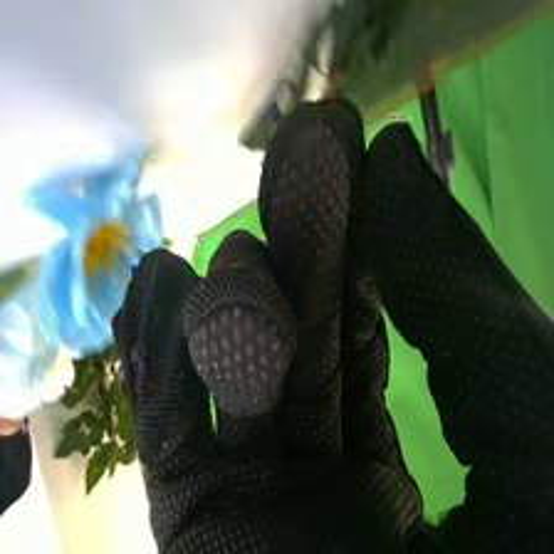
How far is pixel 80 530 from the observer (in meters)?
2.424

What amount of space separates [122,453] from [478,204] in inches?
117.05

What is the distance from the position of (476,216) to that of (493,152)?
0.510ft

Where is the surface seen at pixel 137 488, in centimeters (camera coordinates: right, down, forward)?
(-153.1, 128.9, 297.9)

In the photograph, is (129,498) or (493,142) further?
(129,498)

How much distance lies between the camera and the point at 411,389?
1.312 meters

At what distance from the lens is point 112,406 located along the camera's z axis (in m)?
2.667

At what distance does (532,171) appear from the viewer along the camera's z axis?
1116mm

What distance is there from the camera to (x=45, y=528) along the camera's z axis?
223.7 cm

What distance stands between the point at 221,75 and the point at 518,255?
146.9 cm

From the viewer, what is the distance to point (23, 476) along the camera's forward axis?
1.424 metres

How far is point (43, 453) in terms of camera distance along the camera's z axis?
2.288 meters

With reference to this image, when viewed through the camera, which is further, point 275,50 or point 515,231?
point 515,231

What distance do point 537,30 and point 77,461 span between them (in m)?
3.492

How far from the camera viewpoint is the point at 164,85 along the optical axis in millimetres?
83

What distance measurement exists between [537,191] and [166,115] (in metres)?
1.500

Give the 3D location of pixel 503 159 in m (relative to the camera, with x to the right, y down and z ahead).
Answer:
(0.910, -0.265, 1.127)

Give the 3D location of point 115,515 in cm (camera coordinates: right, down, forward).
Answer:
(-161.5, 132.6, 271.4)

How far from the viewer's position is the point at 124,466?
9.519 feet

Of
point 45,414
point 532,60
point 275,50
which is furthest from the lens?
point 45,414

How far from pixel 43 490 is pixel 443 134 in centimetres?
305.6

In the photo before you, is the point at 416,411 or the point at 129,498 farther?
the point at 129,498

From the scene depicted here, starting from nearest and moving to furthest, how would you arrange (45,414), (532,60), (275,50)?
(275,50), (532,60), (45,414)
